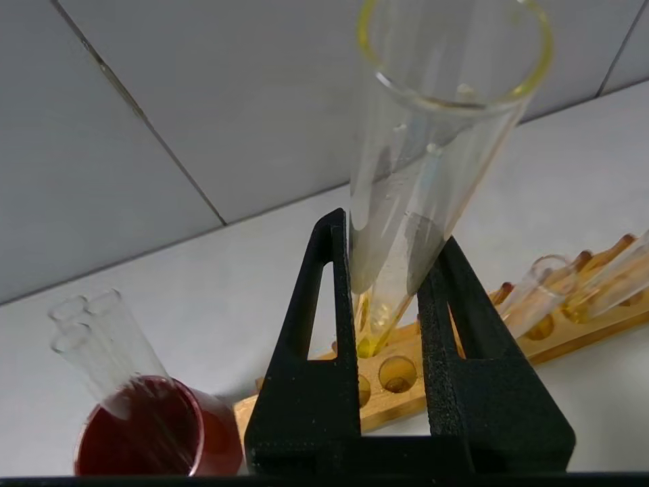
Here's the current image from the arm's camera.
How distant is the dark red cup at pixel x=147, y=432 from the spot at x=179, y=370?
A. 7.2 centimetres
B. 4.2 centimetres
C. 12.5 centimetres
A
what is distance of the dark red cup at pixel x=147, y=432 to the camera
A. 31.0 centimetres
B. 16.3 centimetres
C. 59.1 centimetres
A
Which sits closer to the camera, the spot at x=278, y=63 or the spot at x=167, y=336, in this frame?
A. the spot at x=167, y=336
B. the spot at x=278, y=63
B
How far back from the lens is the spot at x=522, y=159?
A. 19.4 centimetres
B. 40.8 centimetres
C. 9.3 centimetres
B
How far is the spot at x=179, y=370 from me, looking through this camera?
A. 81.2 centimetres
B. 17.6 centimetres
C. 37.8 centimetres
C
Estimate how far the spot at x=577, y=182 lies from the spot at x=278, y=63 in the physical scene.
A. 28.6 centimetres
B. 19.1 centimetres
A
